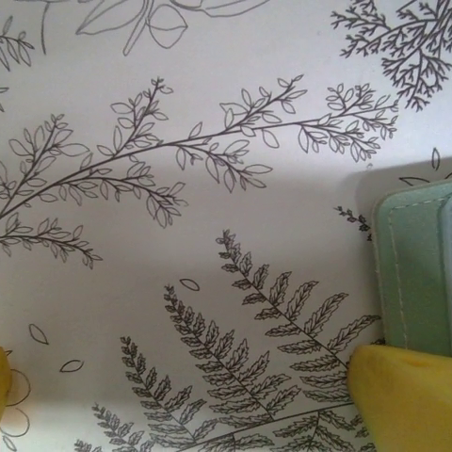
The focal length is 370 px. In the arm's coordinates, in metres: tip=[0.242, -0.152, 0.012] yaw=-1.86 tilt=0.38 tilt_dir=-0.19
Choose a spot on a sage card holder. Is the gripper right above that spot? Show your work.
Sage card holder: at (420, 273)
Spot straight below the gripper: (190, 358)
Error right in the image ≈ 0.055 m
Error up in the image ≈ 0.023 m
Image right, in the arm's axes = (cos(yaw), sin(yaw)) = (cos(-1.86), sin(-1.86)) = (-0.285, -0.958)
Image up, in the arm's axes = (-sin(yaw), cos(yaw)) = (0.958, -0.285)
Move = error right * image right + error up * image up = 0.055 * (-0.285, -0.958) + 0.023 * (0.958, -0.285) = (0.006, -0.059) m
Target = tip + move = (0.242, -0.152) + (0.006, -0.059) = (0.248, -0.211) m
Distance to move = sqrt(0.006^2 + (-0.059)^2) = 0.059 m
Lined up (within 0.02 m)? 0.059 >= 0.02, so no
